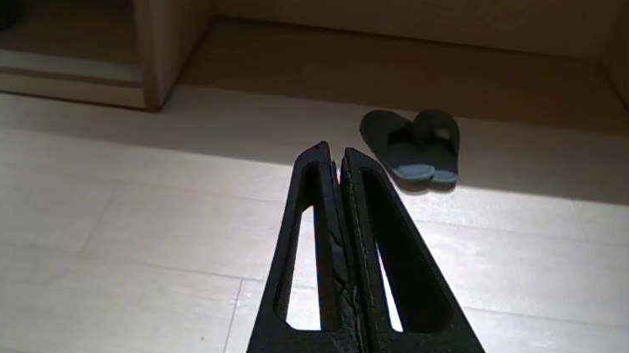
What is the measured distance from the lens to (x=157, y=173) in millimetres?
1110

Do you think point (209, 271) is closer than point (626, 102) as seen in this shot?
Yes

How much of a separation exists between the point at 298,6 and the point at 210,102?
49.4 centimetres

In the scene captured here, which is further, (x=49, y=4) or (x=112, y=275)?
(x=49, y=4)

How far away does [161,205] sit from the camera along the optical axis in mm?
1044

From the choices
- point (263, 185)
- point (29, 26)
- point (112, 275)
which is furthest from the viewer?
point (29, 26)

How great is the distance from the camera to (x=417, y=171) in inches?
44.71

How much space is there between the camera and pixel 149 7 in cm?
111.3

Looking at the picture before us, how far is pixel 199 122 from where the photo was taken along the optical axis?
1.25 meters

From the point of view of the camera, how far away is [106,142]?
117.0 cm

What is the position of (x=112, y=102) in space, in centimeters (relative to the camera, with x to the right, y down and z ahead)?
(-47.7, -17.5, 126.4)

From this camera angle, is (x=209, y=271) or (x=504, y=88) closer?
(x=209, y=271)

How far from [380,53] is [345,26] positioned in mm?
161

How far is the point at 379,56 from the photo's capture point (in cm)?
155.8

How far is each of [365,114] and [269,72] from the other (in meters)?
0.29

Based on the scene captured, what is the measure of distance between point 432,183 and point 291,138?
0.33 metres

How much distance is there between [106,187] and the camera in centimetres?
106.7

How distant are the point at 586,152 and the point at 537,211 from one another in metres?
0.28

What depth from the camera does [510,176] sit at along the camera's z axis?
1.20 meters

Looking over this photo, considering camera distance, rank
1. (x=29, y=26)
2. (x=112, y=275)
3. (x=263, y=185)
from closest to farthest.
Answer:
(x=112, y=275)
(x=263, y=185)
(x=29, y=26)

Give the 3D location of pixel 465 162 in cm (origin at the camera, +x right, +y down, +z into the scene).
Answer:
(33.7, -3.2, 122.7)

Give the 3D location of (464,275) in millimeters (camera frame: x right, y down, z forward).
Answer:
(266, 176, 978)

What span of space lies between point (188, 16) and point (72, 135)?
440mm
